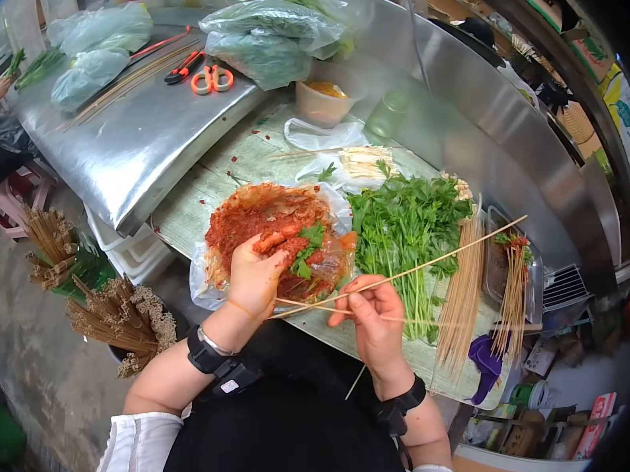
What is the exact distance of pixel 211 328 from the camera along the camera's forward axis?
0.835 feet

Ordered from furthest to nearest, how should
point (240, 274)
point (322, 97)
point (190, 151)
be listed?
point (322, 97)
point (190, 151)
point (240, 274)

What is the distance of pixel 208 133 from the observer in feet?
1.193

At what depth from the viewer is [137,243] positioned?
2.196ft

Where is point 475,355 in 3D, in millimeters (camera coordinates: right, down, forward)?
(390, 279, 441)

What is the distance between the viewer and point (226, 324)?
254mm

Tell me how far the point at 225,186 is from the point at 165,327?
1.200ft

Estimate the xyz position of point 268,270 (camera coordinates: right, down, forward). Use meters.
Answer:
(-0.052, 0.039, 0.271)

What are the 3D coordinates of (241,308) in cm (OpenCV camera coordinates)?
(-8.1, 8.2, 25.8)

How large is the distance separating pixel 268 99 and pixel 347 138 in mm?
232

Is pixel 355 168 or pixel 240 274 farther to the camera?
pixel 355 168

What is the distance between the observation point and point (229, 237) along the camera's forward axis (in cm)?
36.4

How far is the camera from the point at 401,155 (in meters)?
0.620

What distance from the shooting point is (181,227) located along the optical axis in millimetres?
394

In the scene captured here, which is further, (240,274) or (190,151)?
(190,151)

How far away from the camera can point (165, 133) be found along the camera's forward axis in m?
0.324

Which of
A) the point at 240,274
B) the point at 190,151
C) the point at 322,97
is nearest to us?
the point at 240,274

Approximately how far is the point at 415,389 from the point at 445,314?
0.252 metres

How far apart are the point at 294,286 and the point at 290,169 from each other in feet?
0.797

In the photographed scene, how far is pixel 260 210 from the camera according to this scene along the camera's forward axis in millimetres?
416

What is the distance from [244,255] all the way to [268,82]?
34.9 centimetres

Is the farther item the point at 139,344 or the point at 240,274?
the point at 139,344

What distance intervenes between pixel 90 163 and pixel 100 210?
0.354ft
